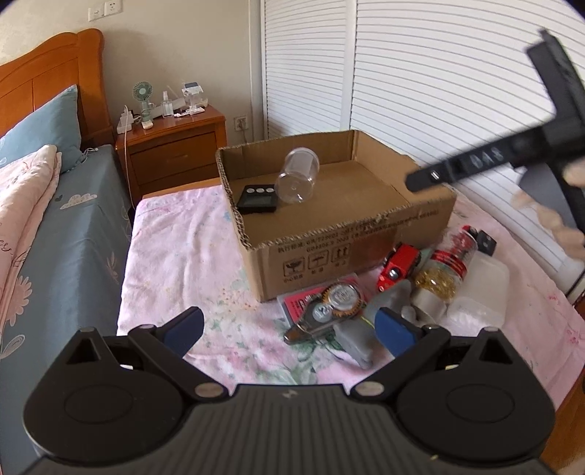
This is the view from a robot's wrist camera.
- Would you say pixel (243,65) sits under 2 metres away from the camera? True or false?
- true
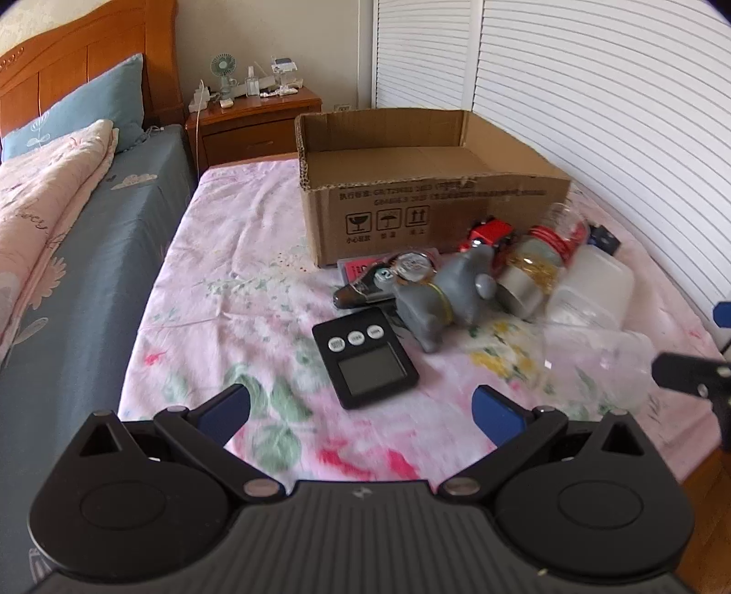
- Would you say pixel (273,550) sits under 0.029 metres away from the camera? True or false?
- false
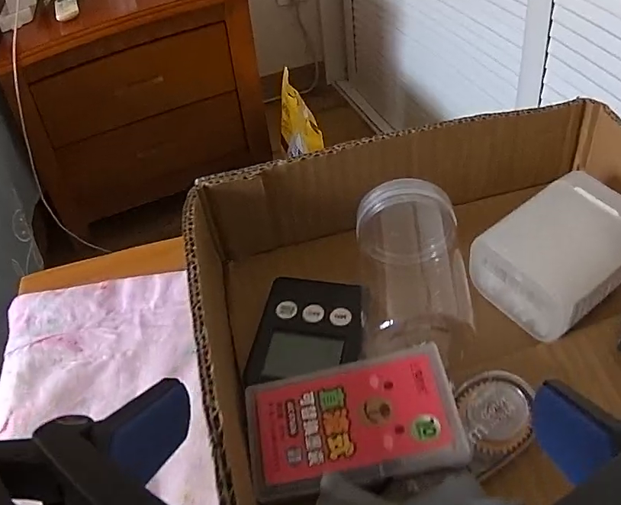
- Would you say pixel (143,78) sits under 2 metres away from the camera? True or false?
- true
